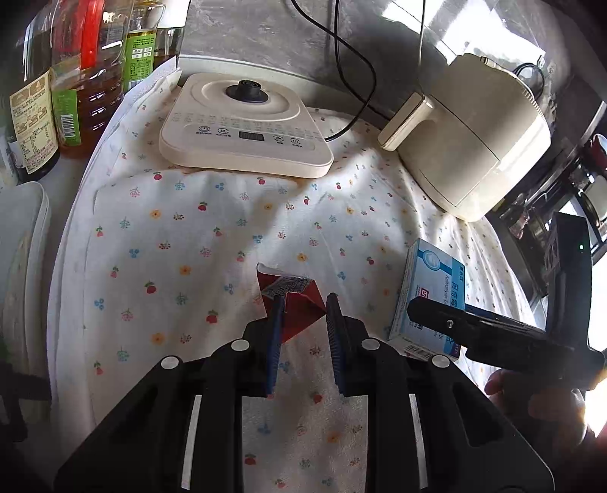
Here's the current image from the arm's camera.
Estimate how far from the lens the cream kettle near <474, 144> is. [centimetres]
roughly 23.9cm
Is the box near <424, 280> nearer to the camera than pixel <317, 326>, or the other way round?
pixel <317, 326>
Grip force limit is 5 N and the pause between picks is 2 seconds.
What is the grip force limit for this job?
The grip force limit is 5 N.
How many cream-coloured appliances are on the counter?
There are two cream-coloured appliances on the counter.
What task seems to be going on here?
Small items seem to be getting picked up from a kitchen counter.
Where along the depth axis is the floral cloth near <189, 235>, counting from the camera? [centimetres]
roughly 14.8cm
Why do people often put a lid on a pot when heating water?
A lid keeps heat in, so the water boils faster.
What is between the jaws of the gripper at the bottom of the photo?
A small torn red wrapper
